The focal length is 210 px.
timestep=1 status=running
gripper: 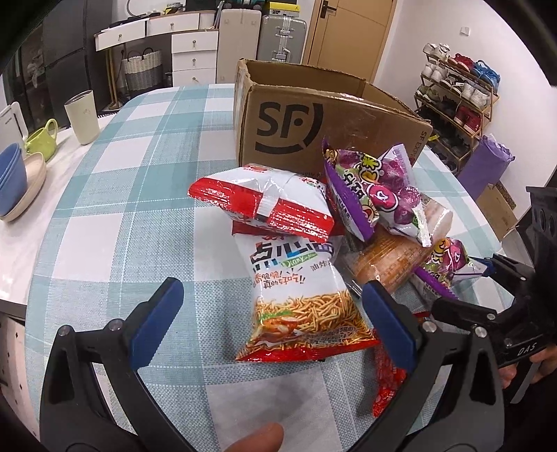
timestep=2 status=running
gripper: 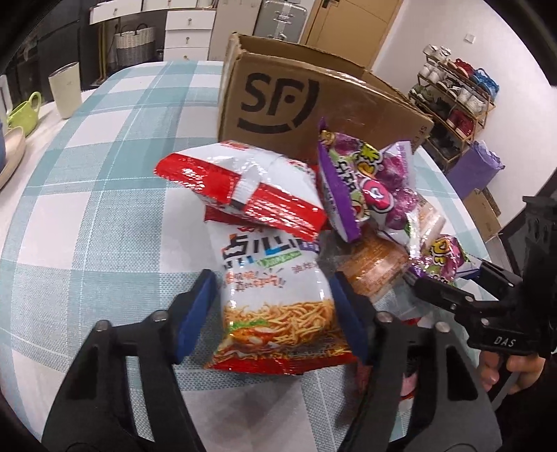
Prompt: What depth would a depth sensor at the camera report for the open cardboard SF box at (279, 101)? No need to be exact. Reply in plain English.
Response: The open cardboard SF box at (279, 101) appears at a camera distance of 6 inches.

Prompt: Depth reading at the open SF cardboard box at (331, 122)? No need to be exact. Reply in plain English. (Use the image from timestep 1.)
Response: The range from the camera to the open SF cardboard box at (331, 122) is 7 inches.

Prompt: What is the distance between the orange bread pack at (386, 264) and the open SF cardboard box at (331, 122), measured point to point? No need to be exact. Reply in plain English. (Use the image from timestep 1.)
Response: The estimated distance from the open SF cardboard box at (331, 122) to the orange bread pack at (386, 264) is 5 inches.

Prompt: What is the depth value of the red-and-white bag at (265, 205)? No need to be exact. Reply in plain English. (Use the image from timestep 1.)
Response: The estimated depth of the red-and-white bag at (265, 205) from the camera is 5 inches.

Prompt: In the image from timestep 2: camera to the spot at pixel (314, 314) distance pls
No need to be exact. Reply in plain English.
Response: The z-distance from the camera to the spot at pixel (314, 314) is 4 inches.

